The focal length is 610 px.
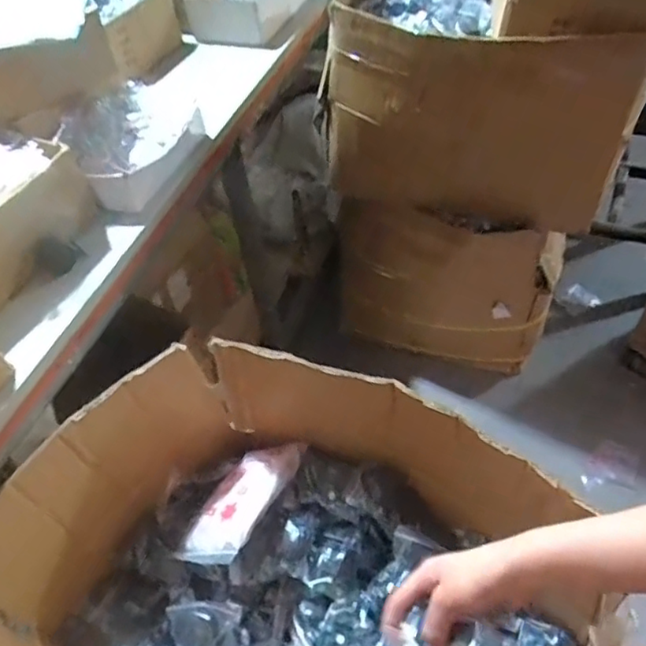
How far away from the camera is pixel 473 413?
1.50 m

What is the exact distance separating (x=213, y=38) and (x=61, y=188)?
60.2 centimetres

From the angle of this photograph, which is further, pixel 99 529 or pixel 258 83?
pixel 258 83

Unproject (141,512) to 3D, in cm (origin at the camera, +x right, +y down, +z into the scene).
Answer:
(-25.3, 26.4, 85.3)

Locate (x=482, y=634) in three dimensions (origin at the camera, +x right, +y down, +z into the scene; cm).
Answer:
(14.0, 27.4, 53.9)

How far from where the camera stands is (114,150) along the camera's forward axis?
0.88 m

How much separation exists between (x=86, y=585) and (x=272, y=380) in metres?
0.36

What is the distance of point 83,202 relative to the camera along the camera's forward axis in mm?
873

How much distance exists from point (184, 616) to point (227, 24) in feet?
3.51

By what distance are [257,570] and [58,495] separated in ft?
0.88

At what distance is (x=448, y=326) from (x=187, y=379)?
35.00 inches

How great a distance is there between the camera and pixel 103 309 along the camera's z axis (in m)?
0.84

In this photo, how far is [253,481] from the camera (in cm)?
78.8

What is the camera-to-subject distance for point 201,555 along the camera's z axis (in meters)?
0.74

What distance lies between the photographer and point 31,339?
29.87 inches

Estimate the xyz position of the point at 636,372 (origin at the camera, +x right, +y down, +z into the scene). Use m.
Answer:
(0.780, 0.123, 1.529)

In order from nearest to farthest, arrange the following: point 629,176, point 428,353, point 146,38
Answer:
point 146,38, point 428,353, point 629,176

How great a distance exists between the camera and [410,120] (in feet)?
3.95

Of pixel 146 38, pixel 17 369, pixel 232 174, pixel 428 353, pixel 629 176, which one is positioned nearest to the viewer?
pixel 17 369

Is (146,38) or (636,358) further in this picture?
(636,358)

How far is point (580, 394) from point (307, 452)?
0.99m

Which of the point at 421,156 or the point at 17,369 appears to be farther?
the point at 421,156

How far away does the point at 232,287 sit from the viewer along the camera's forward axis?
1544mm
